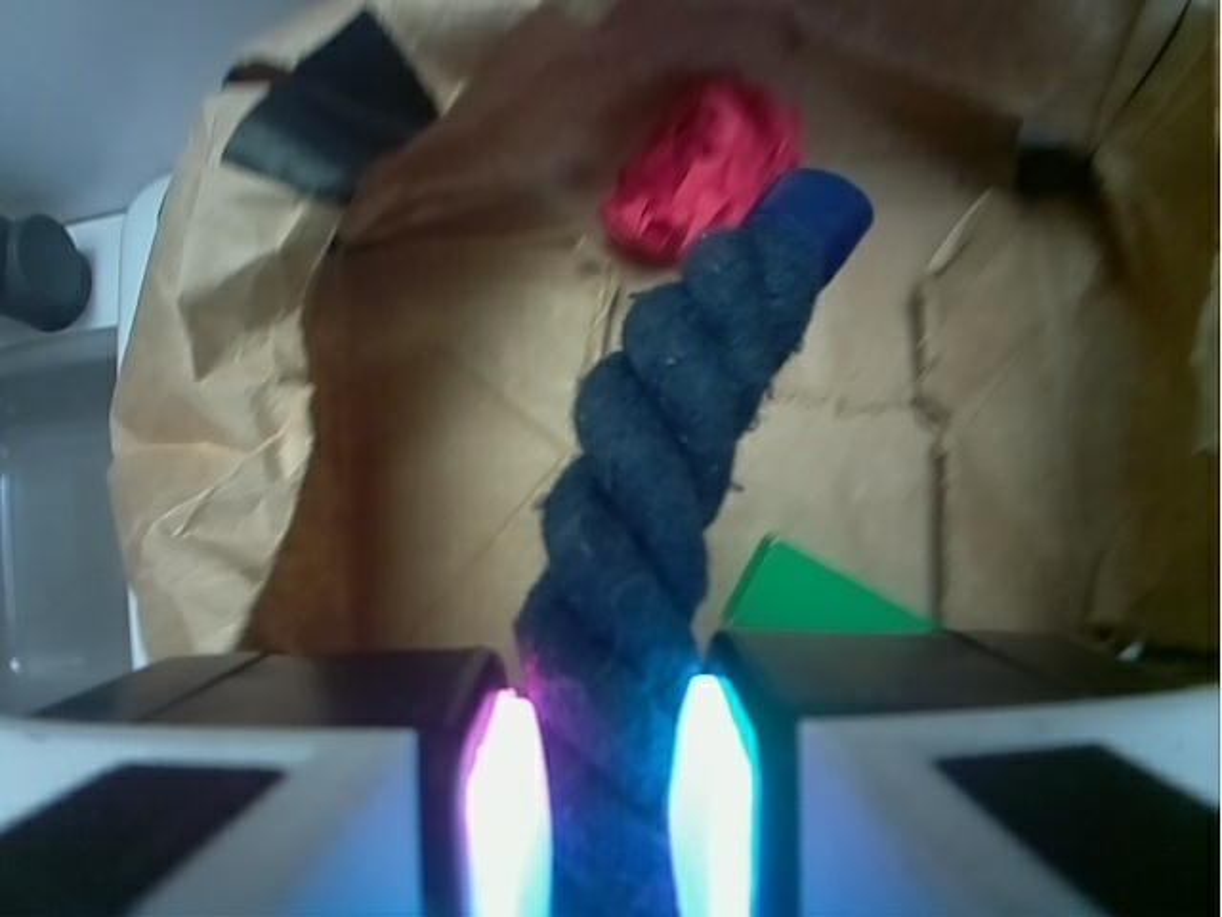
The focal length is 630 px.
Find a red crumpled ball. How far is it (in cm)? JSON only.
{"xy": [697, 161], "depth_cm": 17.9}
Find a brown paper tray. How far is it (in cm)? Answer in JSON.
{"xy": [231, 480], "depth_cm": 10.9}
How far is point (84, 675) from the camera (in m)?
0.302
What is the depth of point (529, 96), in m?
0.179
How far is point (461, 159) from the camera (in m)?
0.198
